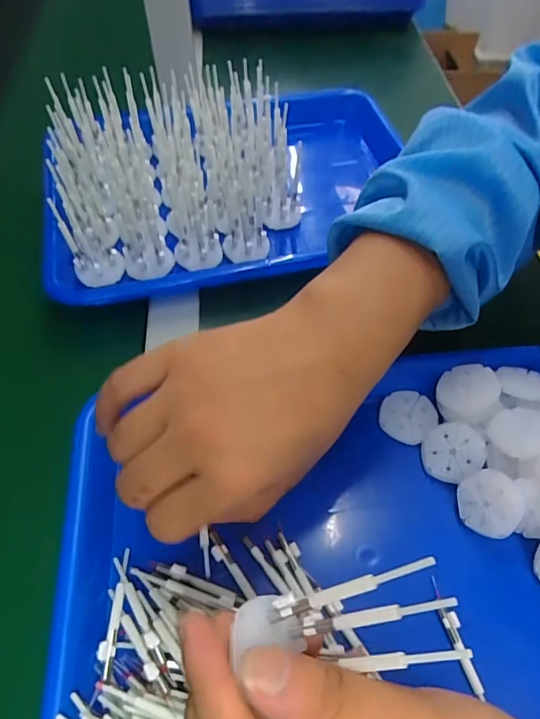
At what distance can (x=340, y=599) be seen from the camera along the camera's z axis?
0.255 m

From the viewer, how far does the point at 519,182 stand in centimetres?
27.9

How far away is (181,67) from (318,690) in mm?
794

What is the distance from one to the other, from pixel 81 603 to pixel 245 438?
0.134 m

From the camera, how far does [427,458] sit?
0.303 m

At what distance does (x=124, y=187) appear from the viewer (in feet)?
1.458

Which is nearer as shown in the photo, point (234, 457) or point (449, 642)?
point (234, 457)

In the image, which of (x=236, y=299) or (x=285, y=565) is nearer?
(x=285, y=565)

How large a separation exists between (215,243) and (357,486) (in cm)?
23.2

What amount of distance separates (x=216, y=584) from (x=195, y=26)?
69.4cm

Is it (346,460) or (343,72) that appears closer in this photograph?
(346,460)

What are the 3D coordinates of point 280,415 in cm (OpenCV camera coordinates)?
(0.5, 2.7, 22.5)

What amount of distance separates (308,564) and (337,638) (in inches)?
1.64

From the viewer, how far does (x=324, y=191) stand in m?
0.483

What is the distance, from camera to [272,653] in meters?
0.154

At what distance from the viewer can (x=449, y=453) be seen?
0.981 feet

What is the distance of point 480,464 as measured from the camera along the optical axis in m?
0.291

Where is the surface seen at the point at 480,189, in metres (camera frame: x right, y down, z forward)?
(0.121, -0.095, 0.285)

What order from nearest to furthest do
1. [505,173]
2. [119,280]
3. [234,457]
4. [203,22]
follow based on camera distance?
[234,457] → [505,173] → [119,280] → [203,22]

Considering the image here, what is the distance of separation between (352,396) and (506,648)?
0.159m

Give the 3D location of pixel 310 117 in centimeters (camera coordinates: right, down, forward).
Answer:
(4.3, -25.2, 54.4)

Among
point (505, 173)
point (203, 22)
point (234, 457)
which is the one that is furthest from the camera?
point (203, 22)

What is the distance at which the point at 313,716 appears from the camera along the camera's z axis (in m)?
0.140
